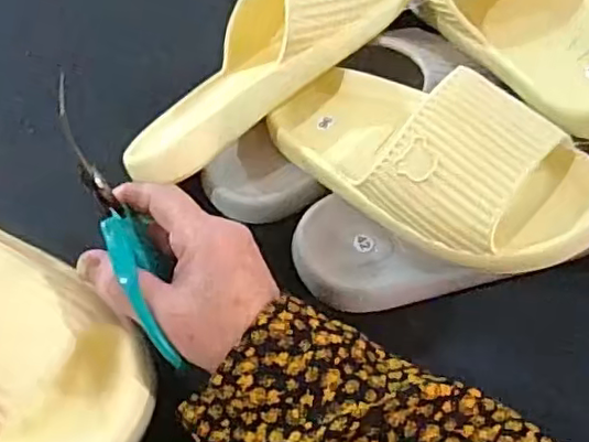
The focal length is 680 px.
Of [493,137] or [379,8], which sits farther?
[379,8]

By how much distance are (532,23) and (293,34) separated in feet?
0.565

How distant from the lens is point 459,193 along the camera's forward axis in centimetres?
36.6

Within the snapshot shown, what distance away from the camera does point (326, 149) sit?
0.448 m

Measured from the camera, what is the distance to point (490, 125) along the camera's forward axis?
0.375m

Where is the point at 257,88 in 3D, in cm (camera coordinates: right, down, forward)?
(-2.3, -8.8, 45.8)

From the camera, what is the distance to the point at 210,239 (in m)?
0.346

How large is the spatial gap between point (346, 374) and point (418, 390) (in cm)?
3.7

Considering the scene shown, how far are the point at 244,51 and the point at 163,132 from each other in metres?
0.094

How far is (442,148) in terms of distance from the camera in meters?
0.372

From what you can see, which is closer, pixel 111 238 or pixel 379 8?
pixel 111 238

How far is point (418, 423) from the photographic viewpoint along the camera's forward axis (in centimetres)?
32.3

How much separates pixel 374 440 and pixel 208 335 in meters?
0.095

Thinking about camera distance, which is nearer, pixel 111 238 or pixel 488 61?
pixel 111 238

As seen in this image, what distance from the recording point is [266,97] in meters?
0.462

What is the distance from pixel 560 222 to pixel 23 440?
12.02 inches

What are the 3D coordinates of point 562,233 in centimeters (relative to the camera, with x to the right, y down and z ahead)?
(14.9, 0.7, 36.5)

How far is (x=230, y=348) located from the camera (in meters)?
0.333

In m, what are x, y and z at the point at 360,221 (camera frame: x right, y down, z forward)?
(0.045, 0.000, 0.444)

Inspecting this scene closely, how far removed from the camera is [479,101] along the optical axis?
1.249 feet

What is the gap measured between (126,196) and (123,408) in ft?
0.355
